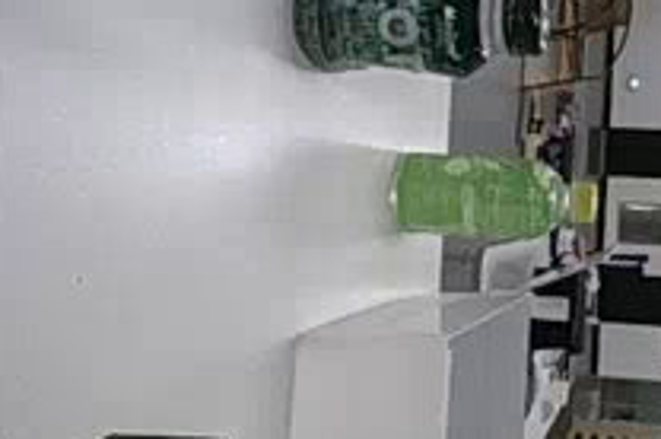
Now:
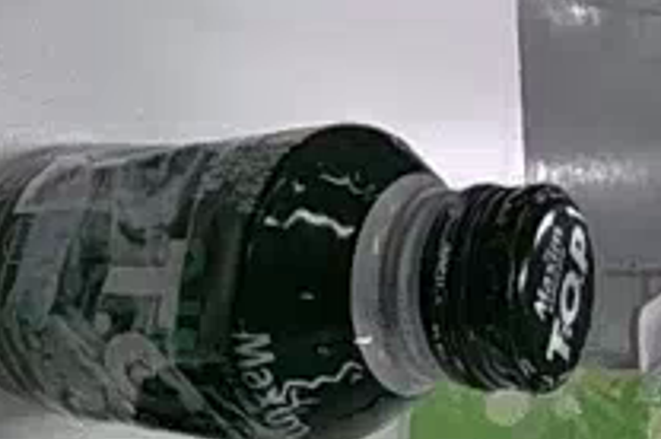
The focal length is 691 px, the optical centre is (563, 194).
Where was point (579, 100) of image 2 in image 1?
hidden
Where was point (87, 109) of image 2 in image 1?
out of view
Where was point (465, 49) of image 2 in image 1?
out of view
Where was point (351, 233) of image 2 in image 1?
out of view
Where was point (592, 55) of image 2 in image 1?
hidden
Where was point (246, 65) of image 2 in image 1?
out of view
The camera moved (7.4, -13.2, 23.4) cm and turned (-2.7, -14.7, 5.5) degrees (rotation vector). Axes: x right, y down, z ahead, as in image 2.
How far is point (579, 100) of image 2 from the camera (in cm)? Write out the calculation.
Match in image 1: hidden, so can't triangulate
Estimated depth ≈ 294.9 cm
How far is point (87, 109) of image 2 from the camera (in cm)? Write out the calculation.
Match in image 1: out of view, so can't triangulate
Estimated depth ≈ 17.7 cm
